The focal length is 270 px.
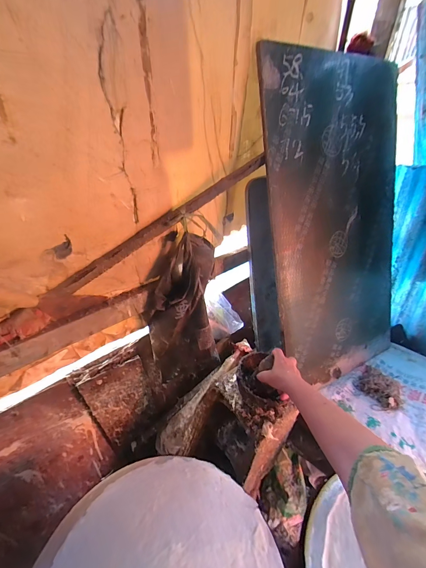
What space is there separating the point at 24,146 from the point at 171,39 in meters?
0.290

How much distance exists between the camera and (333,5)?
2.251ft

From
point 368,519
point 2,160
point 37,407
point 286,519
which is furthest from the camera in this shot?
point 286,519

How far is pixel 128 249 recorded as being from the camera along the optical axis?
53.3cm

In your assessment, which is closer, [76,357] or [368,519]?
[368,519]

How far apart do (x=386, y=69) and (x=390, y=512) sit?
1.007 metres

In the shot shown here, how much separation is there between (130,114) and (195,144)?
15.5 cm

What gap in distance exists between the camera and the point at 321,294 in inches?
31.24

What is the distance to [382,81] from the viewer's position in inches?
30.26

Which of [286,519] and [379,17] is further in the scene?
[286,519]

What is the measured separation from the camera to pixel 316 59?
25.10 inches

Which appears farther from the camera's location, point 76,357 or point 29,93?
point 76,357

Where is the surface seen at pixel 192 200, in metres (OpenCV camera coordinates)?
(-0.043, -0.177, 0.579)

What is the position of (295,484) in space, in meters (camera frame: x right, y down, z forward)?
(0.316, 0.769, 1.040)

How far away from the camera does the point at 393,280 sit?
3.175ft

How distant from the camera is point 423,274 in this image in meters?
0.909

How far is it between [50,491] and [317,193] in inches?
41.67

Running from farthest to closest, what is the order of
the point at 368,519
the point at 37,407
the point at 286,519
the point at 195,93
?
the point at 286,519
the point at 37,407
the point at 195,93
the point at 368,519

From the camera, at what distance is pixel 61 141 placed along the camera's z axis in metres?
0.375

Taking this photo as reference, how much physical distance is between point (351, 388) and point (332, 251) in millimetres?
447

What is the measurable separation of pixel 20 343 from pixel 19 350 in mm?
12

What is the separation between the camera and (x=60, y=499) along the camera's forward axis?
2.550 ft

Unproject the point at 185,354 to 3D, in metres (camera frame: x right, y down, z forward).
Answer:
(-0.071, 0.184, 0.708)
